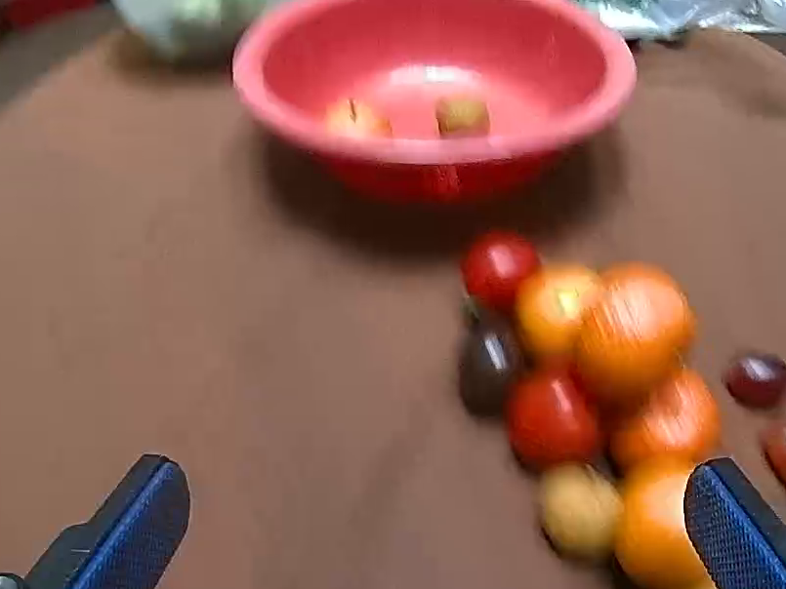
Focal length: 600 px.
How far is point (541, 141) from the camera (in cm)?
22.1
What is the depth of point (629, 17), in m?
0.35
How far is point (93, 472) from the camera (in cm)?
18.7
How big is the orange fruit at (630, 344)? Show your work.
Actual size: about 4.2 cm
Endpoints: (605, 401), (663, 271)
Apparent size = sqrt((663 - 605)^2 + (401 - 271)^2) = 142 px
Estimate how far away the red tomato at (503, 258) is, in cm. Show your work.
Actual size: about 2.9 cm
Endpoints: (476, 299), (518, 236)
Apparent size = sqrt((518 - 476)^2 + (299 - 236)^2) = 76 px
Depth = focal length * actual size / apparent size = 600 * 2.9 / 76 = 22.9 cm
